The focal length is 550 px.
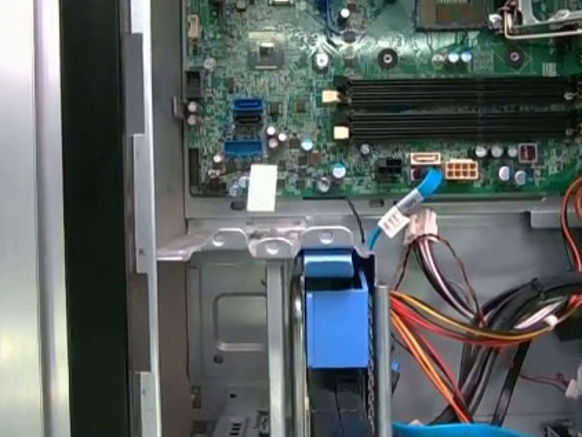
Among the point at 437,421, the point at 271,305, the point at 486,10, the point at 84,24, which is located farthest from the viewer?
the point at 486,10

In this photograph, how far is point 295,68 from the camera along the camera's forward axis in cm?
32.2

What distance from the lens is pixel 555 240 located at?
332 millimetres

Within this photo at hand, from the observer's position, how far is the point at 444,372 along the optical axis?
0.891 ft

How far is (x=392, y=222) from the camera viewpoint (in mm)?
277

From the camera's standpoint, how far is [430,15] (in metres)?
0.318

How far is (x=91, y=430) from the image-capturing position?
0.172 meters

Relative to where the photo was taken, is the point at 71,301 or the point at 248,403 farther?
the point at 248,403

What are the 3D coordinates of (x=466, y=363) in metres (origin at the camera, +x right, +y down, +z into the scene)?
(0.091, 0.075, 0.283)

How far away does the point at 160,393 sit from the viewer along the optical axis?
0.179 meters

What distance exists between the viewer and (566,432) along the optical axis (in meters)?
0.335

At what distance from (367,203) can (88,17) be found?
0.670 ft

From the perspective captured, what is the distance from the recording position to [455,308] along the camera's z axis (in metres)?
0.304

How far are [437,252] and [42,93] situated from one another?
10.52 inches

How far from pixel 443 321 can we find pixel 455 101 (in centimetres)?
13.0

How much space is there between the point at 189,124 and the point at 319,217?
0.312 ft

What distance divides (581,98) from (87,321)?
0.285 metres

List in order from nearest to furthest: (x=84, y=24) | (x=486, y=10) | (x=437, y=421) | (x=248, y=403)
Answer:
(x=84, y=24), (x=437, y=421), (x=486, y=10), (x=248, y=403)

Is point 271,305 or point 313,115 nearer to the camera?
point 271,305

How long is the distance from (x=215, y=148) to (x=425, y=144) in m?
0.124

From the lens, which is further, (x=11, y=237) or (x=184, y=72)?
(x=11, y=237)

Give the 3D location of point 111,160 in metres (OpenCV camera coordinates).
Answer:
(-0.056, -0.018, 0.169)

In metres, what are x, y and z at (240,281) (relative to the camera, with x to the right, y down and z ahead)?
(-0.031, 0.039, 0.342)
